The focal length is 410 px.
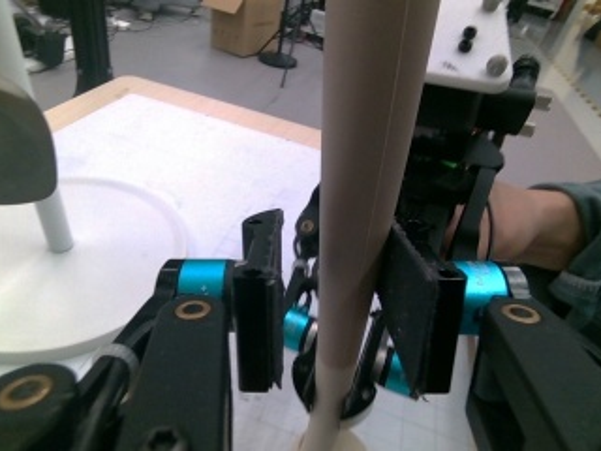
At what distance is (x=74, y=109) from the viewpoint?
54.3 cm

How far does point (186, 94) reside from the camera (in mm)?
649

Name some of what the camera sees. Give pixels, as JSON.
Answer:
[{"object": "handle", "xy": [372, 141]}]

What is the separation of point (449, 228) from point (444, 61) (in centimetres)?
7.3

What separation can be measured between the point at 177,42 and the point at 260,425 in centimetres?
297.7

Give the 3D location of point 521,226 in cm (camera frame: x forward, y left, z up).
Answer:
(23.6, -12.6, -0.1)

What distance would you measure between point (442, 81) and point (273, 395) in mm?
237

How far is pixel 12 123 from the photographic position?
0.226 metres

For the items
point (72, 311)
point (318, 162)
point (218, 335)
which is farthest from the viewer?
point (318, 162)

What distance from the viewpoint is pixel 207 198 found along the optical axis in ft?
1.461

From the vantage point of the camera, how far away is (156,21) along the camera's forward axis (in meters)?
3.050

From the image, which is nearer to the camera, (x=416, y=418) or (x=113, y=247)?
(x=416, y=418)

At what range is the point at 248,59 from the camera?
2.768 m

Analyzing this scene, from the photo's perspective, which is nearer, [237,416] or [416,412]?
[237,416]

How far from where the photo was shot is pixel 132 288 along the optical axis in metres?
0.319

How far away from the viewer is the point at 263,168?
515mm

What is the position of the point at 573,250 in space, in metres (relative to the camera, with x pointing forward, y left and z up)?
(0.268, -0.178, -0.017)

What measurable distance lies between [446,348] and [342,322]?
0.089ft
